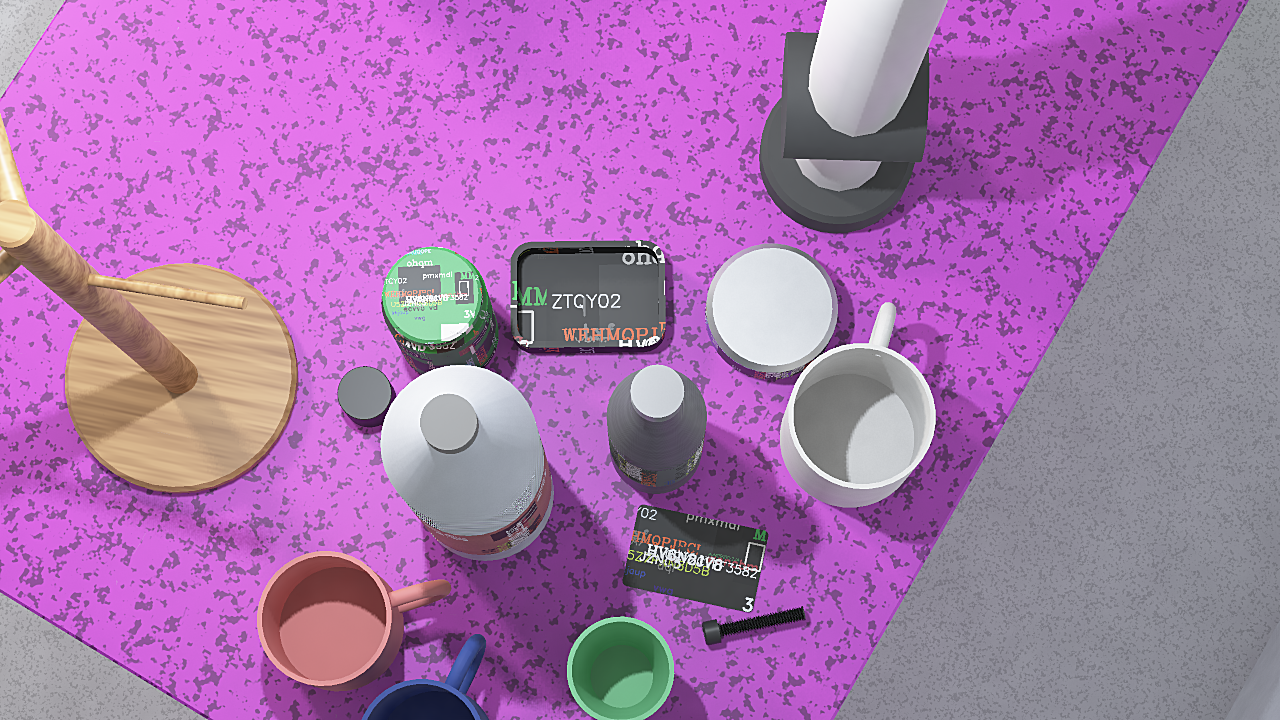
### Would the cup located at <620, 669> be more than 2.4 m from the camera in this shot? Answer yes or no.
no

### The mug located at <336, 619> to the tray located at <587, 296>, how far? A rough figure will do. Reply in plain English.
A string stretched from the mug located at <336, 619> to the tray located at <587, 296> would measure 0.3 m.

### For this image, determine the depth of the cylinder located at <366, 396>. A rough figure will do. Reply in plain English.
From the look of it, the cylinder located at <366, 396> is 1.6 m from the camera.

### Quick sanity check: the mug located at <336, 619> more than 2.9 m out from the camera? Answer yes or no.
no

### Report the depth value at the tray located at <587, 296>. A rough figure will do. Reply in plain English.
The camera depth at the tray located at <587, 296> is 1.6 m.

### In this photo, does the point at <144, 299> lie less than 0.9 m from the point the shot was taken from? Answer yes or no.
no

### How far away does the point at <761, 560> sit from the point where this was shot? A rough figure will do. Reply in plain English.
In camera coordinates, the point at <761, 560> has a depth of 1.6 m.

### For this image, determine the depth of the point at <275, 431>. A rough figure will do. Reply in plain English.
In this image, the depth of the point at <275, 431> is roughly 1.6 m.

